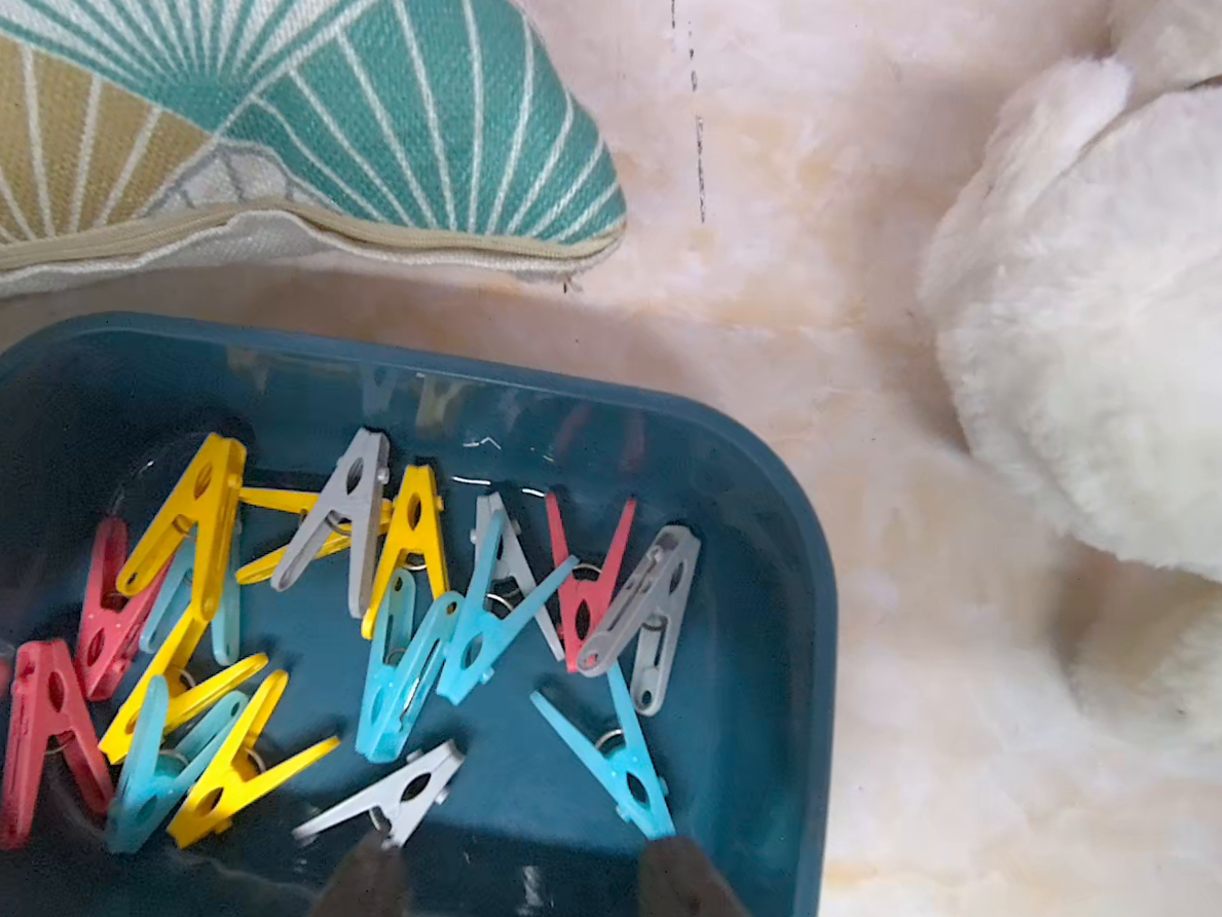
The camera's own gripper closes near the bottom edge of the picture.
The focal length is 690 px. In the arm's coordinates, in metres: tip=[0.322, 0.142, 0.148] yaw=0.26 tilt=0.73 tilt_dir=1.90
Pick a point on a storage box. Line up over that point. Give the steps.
Storage box: pixel (22, 432)
Going straight down, the gripper lands at: (540, 788)
Error right in the picture ~ -0.157 m
Error up in the picture ~ 0.098 m
Picture right, in the arm's axes = (cos(yaw), sin(yaw)) = (cos(0.26), sin(0.26)) = (0.966, 0.257)
Picture up, in the arm's axes = (-sin(yaw), cos(yaw)) = (-0.257, 0.966)
Move = error right * picture right + error up * picture up = -0.157 * (0.966, 0.257) + 0.098 * (-0.257, 0.966) = (-0.177, 0.054) m
New position = tip + move = (0.322, 0.142) + (-0.177, 0.054) = (0.145, 0.196) m
Length of the move = sqrt((-0.177)**2 + 0.054**2) = 0.185 m
Lined up already (within 0.02 m)? 0.185 >= 0.02, so no
